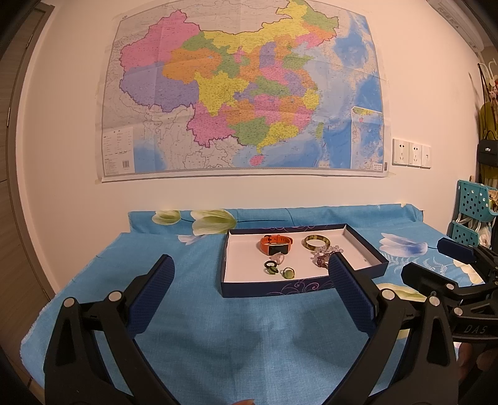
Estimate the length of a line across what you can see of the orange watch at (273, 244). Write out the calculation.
Real size ≈ 6.2 cm
Endpoints: (260, 245), (291, 244)
Size in pixels = √((291 - 260)² + (245 - 244)²) = 31 px
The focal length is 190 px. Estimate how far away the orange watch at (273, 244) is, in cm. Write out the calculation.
Distance = focal length × real size / size in pixels = 190 × 6.2 / 31 = 38.0 cm
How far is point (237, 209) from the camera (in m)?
0.518
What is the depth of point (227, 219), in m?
0.509
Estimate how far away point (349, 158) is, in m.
0.497
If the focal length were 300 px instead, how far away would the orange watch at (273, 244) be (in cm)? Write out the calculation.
Distance = focal length × real size / size in pixels = 300 × 6.2 / 31 = 60.0 cm
